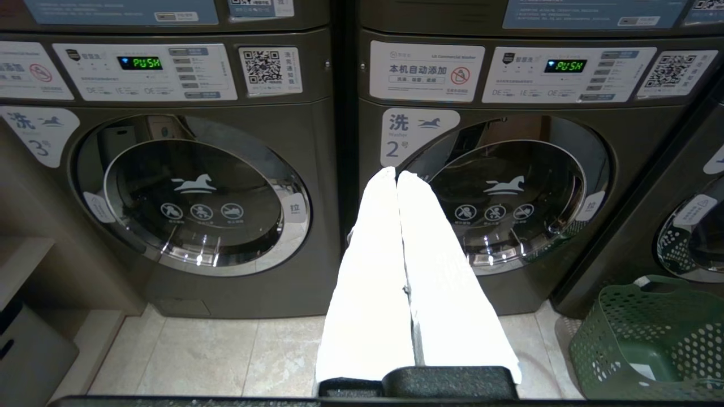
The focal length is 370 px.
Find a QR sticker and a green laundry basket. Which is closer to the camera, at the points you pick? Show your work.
QR sticker: pixel (270, 64), depth ≈ 65.3 cm
Green laundry basket: pixel (647, 346), depth ≈ 125.7 cm
Compare the depths: 65.3 < 125.7
Closer to the camera: QR sticker
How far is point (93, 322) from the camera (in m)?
1.270
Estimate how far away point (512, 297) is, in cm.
125.3
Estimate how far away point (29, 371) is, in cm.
101.1
